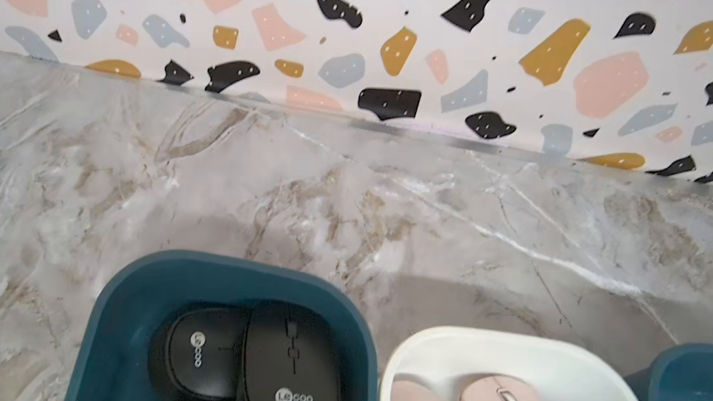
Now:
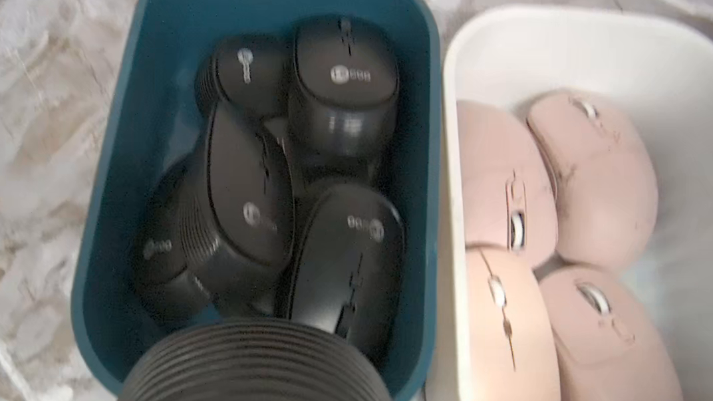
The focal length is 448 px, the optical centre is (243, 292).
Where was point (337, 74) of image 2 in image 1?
[281, 397]
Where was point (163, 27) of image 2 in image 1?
[118, 315]
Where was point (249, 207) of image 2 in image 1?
out of view
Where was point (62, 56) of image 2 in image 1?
[19, 305]
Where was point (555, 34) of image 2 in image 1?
[480, 345]
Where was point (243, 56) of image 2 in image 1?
[196, 339]
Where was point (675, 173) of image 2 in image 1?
out of view
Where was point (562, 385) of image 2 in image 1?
out of view
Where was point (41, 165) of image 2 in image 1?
out of view
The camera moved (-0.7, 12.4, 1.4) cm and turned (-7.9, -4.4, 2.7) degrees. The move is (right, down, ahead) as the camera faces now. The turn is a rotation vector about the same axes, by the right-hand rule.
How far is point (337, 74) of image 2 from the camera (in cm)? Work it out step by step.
Match in image 1: (281, 397)
Lens distortion: small, but non-square pixels can throw off triangulation
Depth by eye ≈ 23.5 cm
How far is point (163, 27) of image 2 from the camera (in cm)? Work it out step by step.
Match in image 1: (118, 315)
Lens distortion: small, but non-square pixels can throw off triangulation
Depth by eye ≈ 26.2 cm
